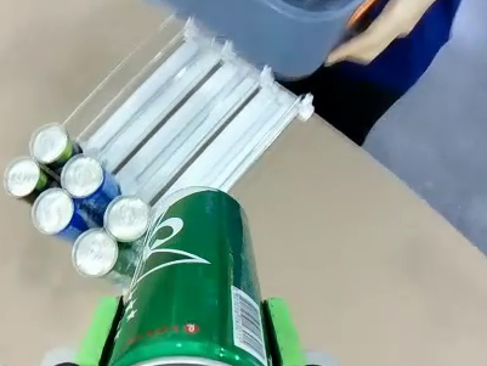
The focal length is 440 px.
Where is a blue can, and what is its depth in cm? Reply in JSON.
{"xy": [86, 181], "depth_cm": 48.9}
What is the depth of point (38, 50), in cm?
73.2
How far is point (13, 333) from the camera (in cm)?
59.6
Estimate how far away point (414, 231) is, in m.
0.559
